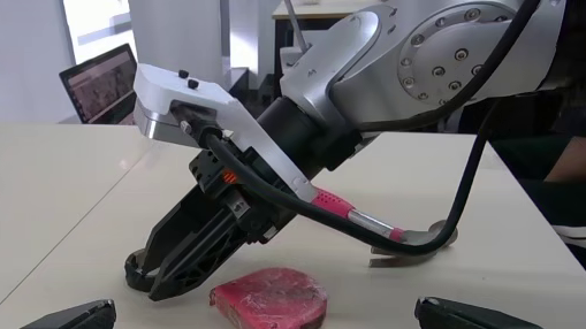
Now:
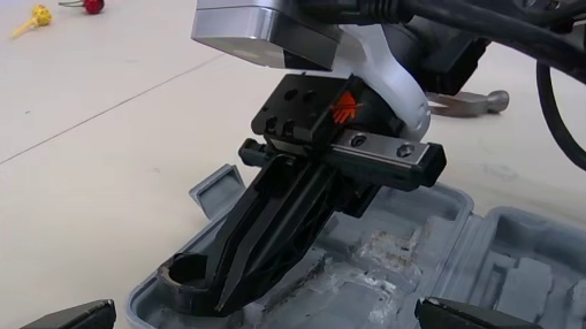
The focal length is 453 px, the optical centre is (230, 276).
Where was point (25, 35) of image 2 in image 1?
out of view
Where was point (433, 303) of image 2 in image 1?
on the gripper
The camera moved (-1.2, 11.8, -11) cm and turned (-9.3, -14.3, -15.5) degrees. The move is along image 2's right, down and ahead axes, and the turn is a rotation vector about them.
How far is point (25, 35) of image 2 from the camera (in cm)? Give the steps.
Same point in image 1: out of view, so can't triangulate
Estimated depth ≈ 57.7 cm
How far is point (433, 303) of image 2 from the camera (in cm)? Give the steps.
Same point in image 1: it moves with the camera, so can't triangulate
Estimated depth ≈ 9.8 cm
